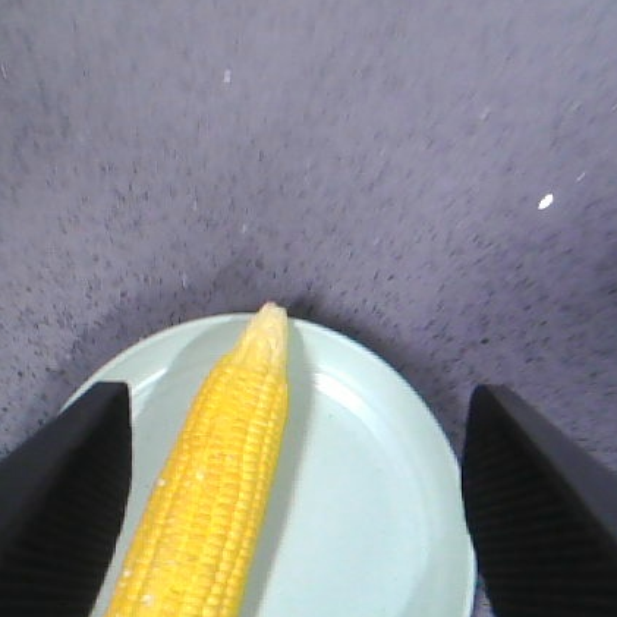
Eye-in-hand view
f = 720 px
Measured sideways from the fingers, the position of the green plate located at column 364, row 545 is 1 in right.
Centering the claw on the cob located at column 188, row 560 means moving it 2 in left and 5 in down.
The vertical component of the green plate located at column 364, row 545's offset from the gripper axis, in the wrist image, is 6 in down.
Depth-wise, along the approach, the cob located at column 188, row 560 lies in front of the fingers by 4 in.
